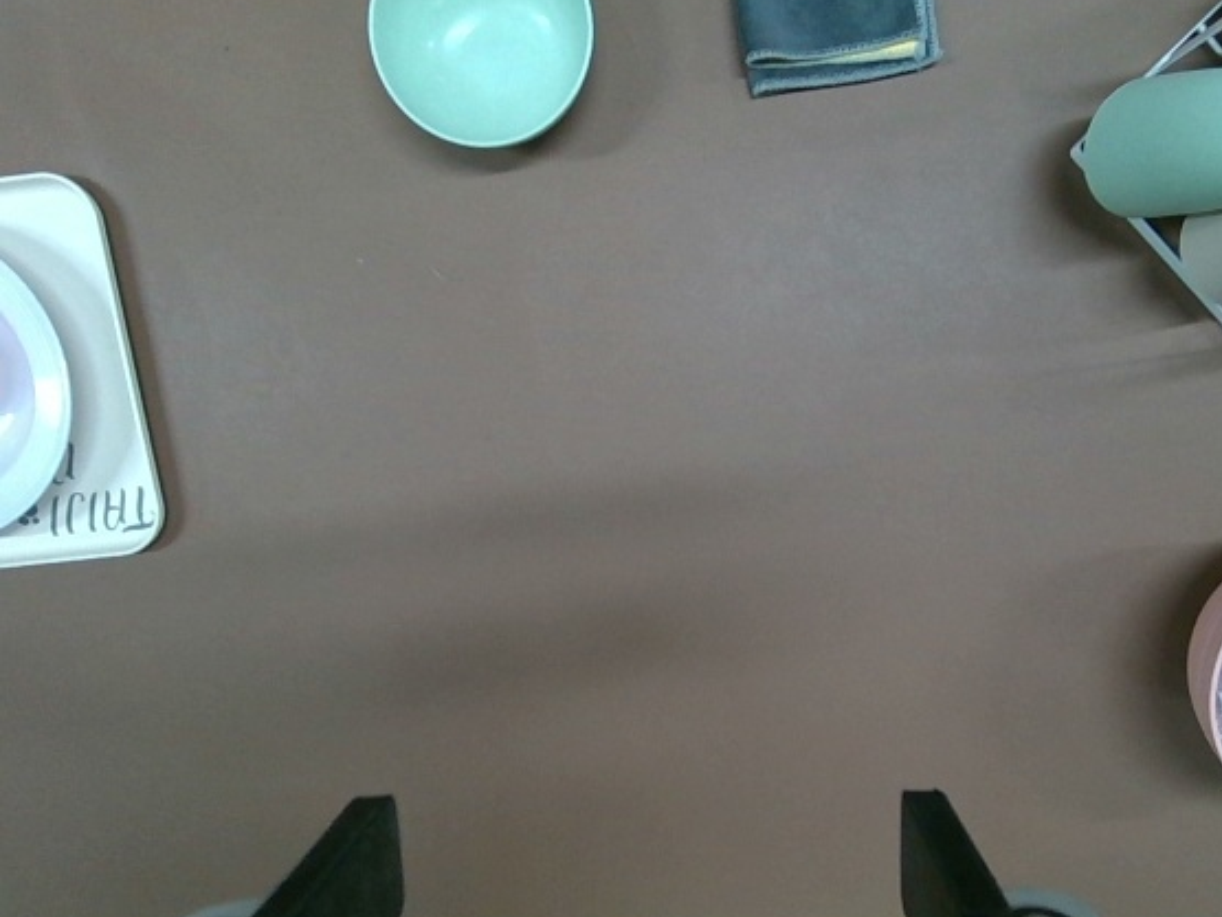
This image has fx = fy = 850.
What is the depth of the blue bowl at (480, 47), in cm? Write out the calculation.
True span ≈ 13.4 cm
Opposite edges: (372, 56), (590, 56)
Span in the image = 590 - 372 = 218 px
Depth = focal length * true span / span in the image = 850 * 13.4 / 218 = 52.2 cm
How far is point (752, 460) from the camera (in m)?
0.590
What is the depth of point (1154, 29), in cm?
53.6
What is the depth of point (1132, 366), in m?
0.568
